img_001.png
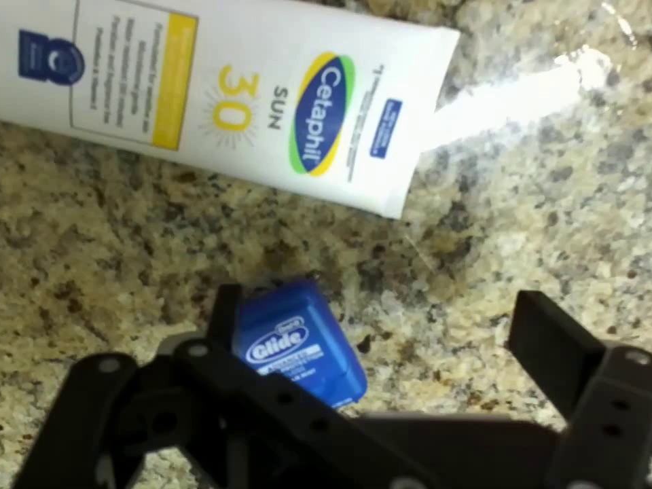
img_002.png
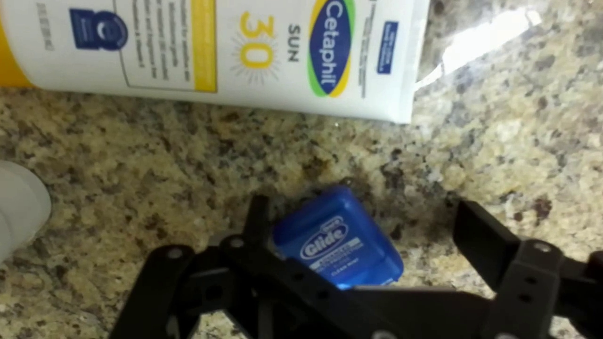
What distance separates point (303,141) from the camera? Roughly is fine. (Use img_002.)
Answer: Estimated at 6 inches.
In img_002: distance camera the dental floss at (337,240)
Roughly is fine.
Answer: Somewhere near 6 inches.
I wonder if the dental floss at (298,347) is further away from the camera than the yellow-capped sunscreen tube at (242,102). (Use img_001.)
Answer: Yep.
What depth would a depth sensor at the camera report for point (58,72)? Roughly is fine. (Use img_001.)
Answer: It's about 5 inches away.
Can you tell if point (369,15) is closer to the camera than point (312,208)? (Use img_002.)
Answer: Yep.
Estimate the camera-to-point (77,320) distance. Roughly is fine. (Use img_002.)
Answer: Its depth is about 7 inches.
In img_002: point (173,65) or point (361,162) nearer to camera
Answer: I'd say point (173,65).
